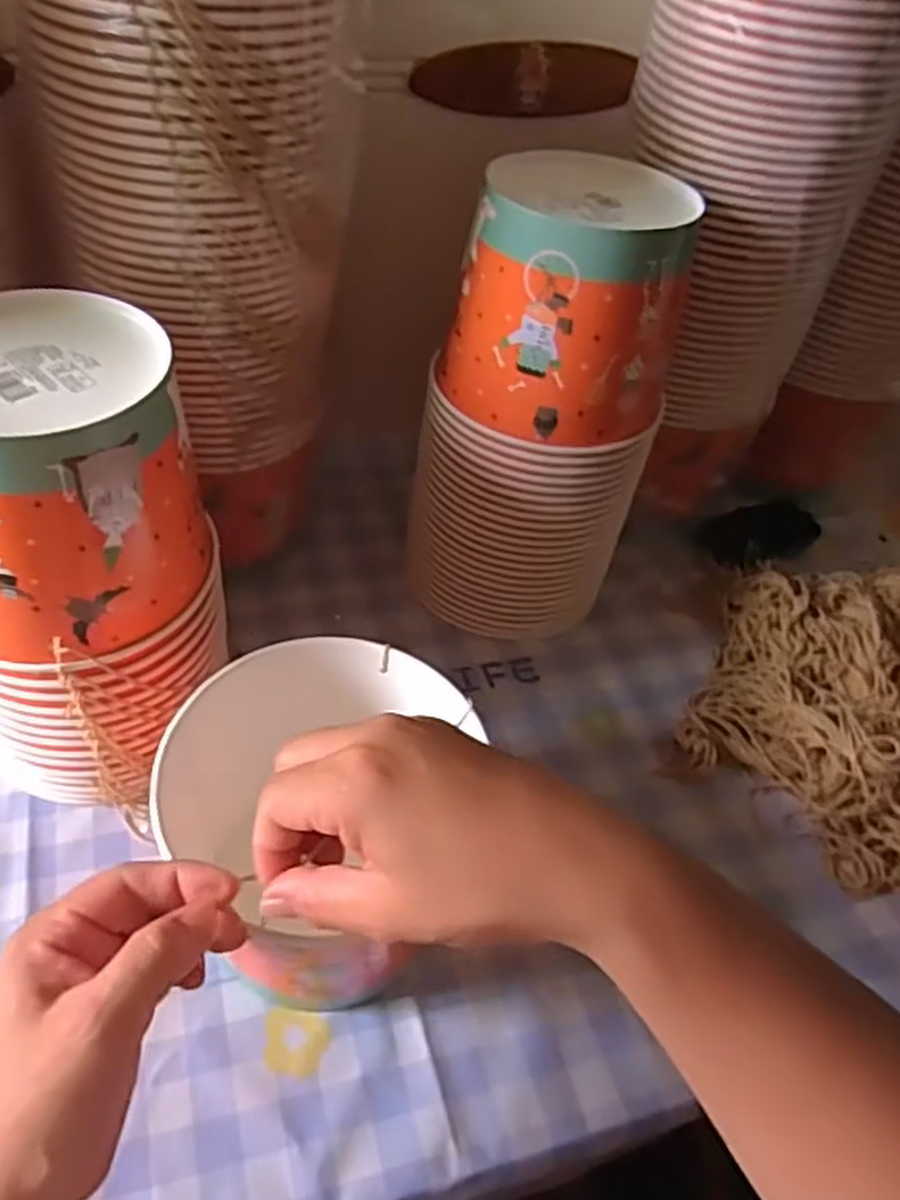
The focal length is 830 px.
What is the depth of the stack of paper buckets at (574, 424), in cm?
58.4
